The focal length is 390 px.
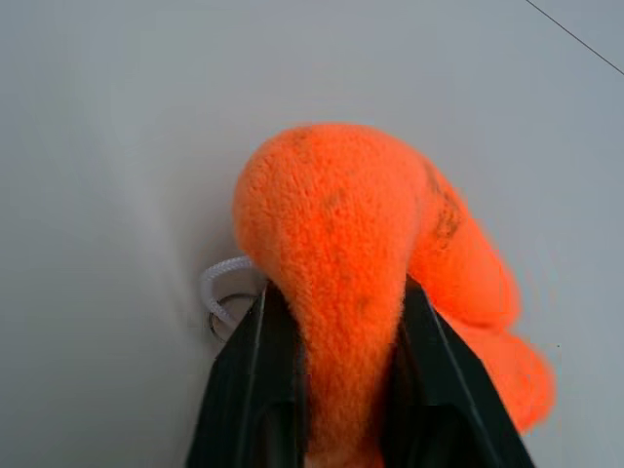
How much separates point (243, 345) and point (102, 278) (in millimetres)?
70

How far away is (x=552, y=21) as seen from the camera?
0.274m

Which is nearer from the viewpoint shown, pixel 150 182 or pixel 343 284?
pixel 343 284

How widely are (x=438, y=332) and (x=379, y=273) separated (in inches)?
0.54

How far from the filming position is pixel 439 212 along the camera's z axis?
0.319ft

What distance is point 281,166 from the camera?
0.234 feet

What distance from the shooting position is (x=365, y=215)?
0.218 ft

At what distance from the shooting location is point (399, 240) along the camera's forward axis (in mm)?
69

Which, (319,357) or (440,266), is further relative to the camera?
(440,266)

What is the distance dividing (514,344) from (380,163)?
8.4 centimetres

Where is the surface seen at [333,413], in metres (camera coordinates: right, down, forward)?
(0.004, 0.030, 0.064)

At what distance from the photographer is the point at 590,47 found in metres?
0.275

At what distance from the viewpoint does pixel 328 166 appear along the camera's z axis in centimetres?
7.0

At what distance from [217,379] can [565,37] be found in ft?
1.081

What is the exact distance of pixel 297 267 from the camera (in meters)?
0.065

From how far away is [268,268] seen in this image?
0.070m

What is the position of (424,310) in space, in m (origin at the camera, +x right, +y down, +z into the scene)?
(0.021, 0.014, 0.069)

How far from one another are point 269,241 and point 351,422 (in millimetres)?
34

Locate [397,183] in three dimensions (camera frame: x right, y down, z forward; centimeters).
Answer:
(1.7, -0.9, 7.3)

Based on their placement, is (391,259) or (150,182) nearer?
(391,259)
